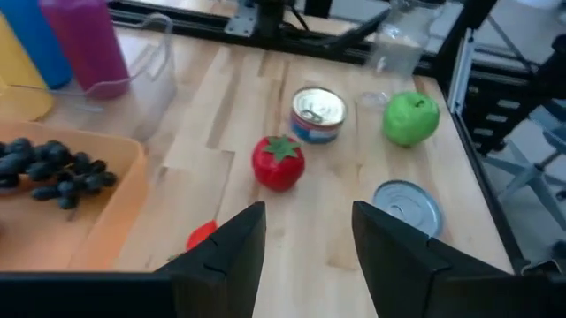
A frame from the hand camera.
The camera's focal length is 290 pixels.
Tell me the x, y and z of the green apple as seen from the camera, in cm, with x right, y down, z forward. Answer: (18.0, -6.0, 40.6)
